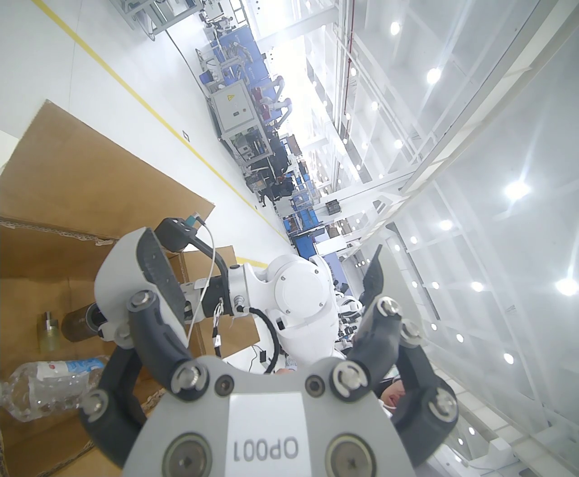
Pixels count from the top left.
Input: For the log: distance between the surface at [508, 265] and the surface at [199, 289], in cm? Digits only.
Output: 719.4
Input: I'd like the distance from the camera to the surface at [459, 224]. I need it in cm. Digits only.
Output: 575.0
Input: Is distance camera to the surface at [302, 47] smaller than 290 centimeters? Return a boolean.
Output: false
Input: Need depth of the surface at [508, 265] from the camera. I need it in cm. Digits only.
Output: 473.9
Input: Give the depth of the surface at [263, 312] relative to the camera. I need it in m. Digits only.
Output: 0.302
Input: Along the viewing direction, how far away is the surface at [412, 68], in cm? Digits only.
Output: 496.2
